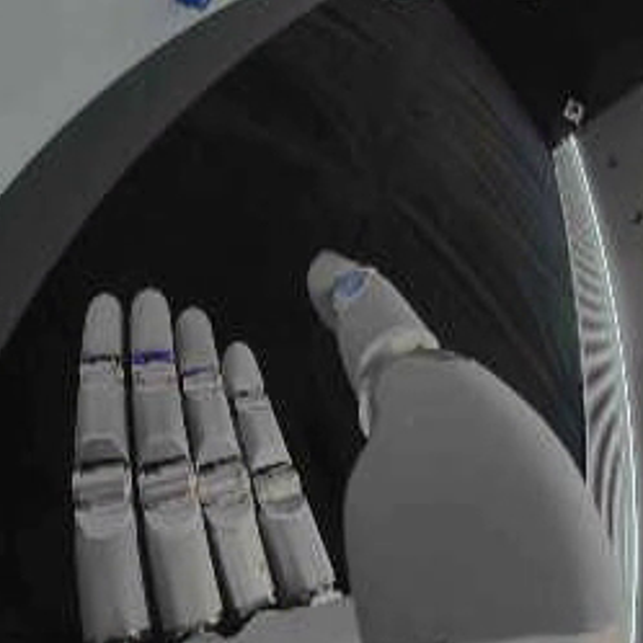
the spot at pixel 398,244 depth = 98.2 centimetres.
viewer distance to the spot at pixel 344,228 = 88.8 centimetres.
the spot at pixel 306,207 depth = 84.2 centimetres.
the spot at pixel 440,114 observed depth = 143.6 centimetres.
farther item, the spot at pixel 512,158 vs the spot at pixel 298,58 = The spot at pixel 512,158.
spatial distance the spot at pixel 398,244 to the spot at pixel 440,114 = 79.6 centimetres.
